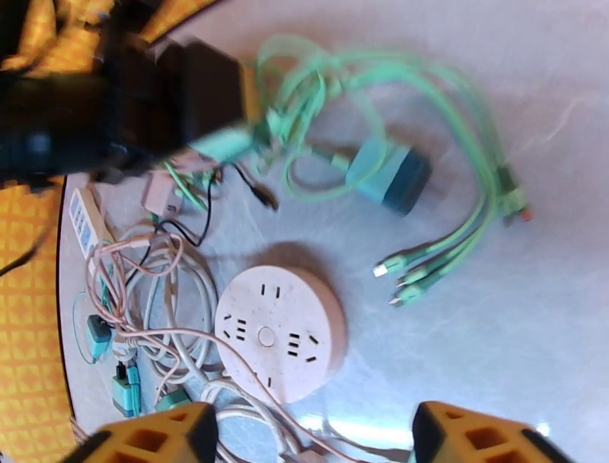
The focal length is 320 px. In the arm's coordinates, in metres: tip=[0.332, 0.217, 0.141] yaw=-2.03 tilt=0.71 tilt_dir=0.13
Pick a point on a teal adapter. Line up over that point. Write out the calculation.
Teal adapter: pixel (390, 177)
Going straight down, the gripper lands at: (400, 336)
Gap right in the picture ≈ 0.001 m
Gap up in the picture ≈ 0.101 m
Picture right, in the arm's axes = (cos(yaw), sin(yaw)) = (cos(-2.03), sin(-2.03)) = (-0.443, -0.896)
Picture up, in the arm's axes = (-sin(yaw), cos(yaw)) = (0.896, -0.443)
Move = gap right * picture right + gap up * picture up = 0.001 * (-0.443, -0.896) + 0.101 * (0.896, -0.443) = (0.090, -0.046) m
New position = tip + move = (0.332, 0.217) + (0.090, -0.046) = (0.422, 0.171) m
Distance to move = sqrt(0.090^2 + (-0.046)^2) = 0.101 m
Lined up before the move (within 0.02 m)? 0.101 >= 0.02, so no
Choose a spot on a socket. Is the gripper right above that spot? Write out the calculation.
Socket: pixel (278, 332)
Going straight down, the gripper lands at: (400, 336)
Gap right in the picture ≈ -0.080 m
Gap up in the picture ≈ 0.003 m
Picture right, in the arm's axes = (cos(yaw), sin(yaw)) = (cos(-2.03), sin(-2.03)) = (-0.443, -0.896)
Picture up, in the arm's axes = (-sin(yaw), cos(yaw)) = (0.896, -0.443)
Move = gap right * picture right + gap up * picture up = -0.080 * (-0.443, -0.896) + 0.003 * (0.896, -0.443) = (0.038, 0.070) m
New position = tip + move = (0.332, 0.217) + (0.038, 0.070) = (0.370, 0.287) m
Distance to move = sqrt(0.038^2 + 0.070^2) = 0.080 m
Lined up (within 0.02 m)? 0.080 >= 0.02, so no
